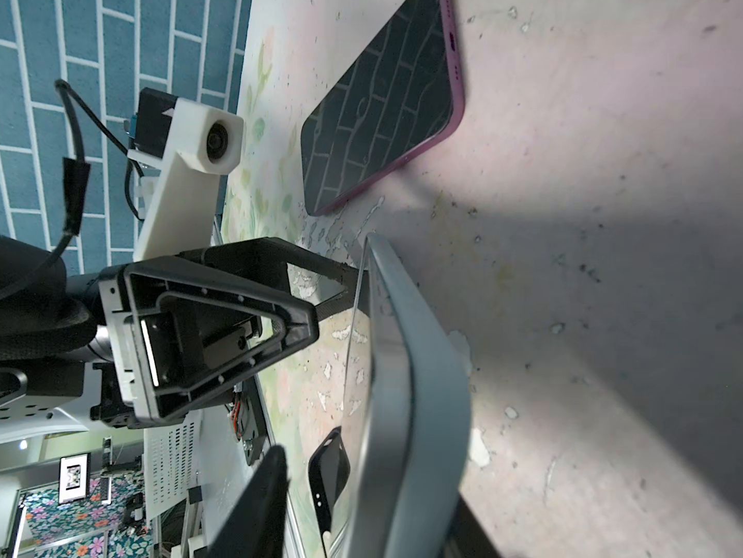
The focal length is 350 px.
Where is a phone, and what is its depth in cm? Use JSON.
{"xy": [391, 108], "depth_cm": 18.0}
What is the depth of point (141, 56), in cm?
47.9
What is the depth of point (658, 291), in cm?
9.4
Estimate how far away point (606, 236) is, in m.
0.105
